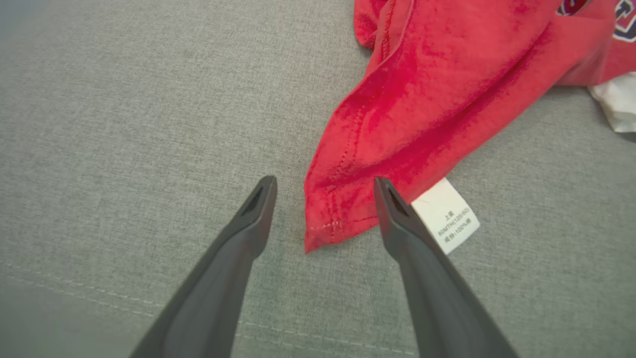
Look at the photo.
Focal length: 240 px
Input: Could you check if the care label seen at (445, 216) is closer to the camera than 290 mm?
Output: yes
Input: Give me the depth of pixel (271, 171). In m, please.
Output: Its depth is about 0.133 m.
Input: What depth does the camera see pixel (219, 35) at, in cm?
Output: The depth is 17.5 cm.
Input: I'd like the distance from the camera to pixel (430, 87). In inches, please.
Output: It's about 4.8 in away.
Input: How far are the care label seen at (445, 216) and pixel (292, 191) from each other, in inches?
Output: Close to 3.2 in.
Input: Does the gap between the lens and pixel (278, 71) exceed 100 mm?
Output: yes
